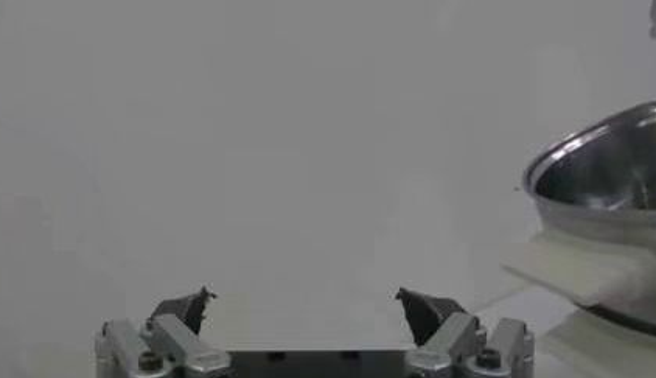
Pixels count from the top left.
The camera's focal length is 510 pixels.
Out of the surface at (529, 133) and the surface at (112, 173), closest to the camera is the surface at (112, 173).
The Euclidean distance from the surface at (112, 173) to the surface at (529, 133) measures twenty inches.
In this image, the depth of the surface at (52, 347) is roughly twenty-four inches.
Judging by eye, the surface at (439, 95) is twenty-five inches from the camera.
Judging by eye, the surface at (249, 159) is twenty-four inches from the camera.
The z-distance from the camera to the surface at (439, 13) is twenty-four inches.
